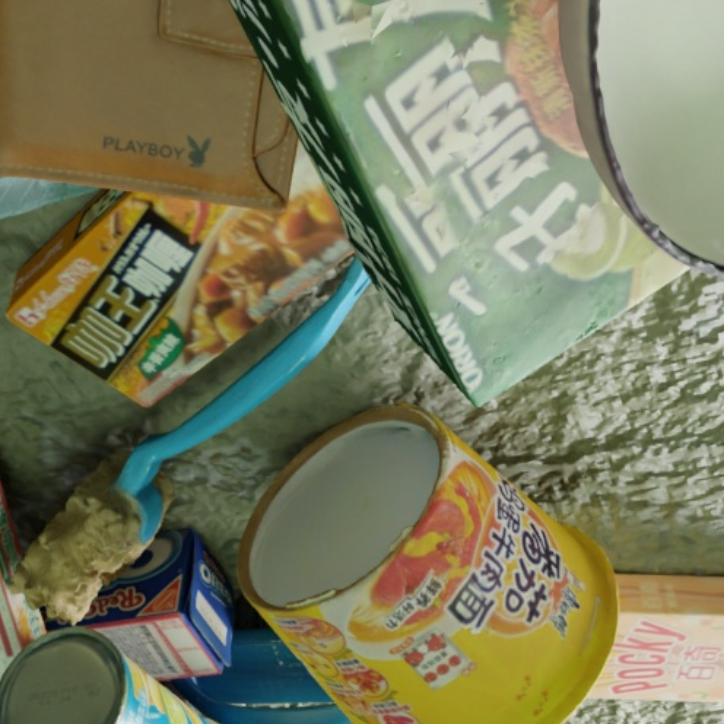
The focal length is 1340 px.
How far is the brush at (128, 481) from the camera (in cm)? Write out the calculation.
Edge pixels: (358, 260), (44, 614)
True size parallel to the image plane ~ 20.0 cm
Apparent size = sqrt((358 - 44)**2 + (614 - 260)**2) = 473 px
Distance = focal length * true size / apparent size = 1340 * 20.0 / 473 = 56.7 cm
